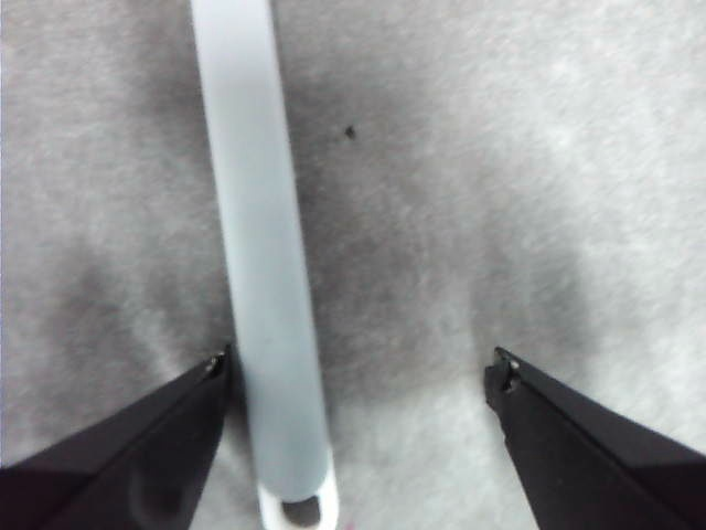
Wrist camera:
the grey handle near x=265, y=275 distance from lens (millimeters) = 126
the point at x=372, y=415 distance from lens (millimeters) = 136
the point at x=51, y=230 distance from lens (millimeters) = 134
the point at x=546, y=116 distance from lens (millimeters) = 154
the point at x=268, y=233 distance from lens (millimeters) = 126
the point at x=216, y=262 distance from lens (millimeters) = 137
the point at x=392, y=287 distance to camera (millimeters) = 141
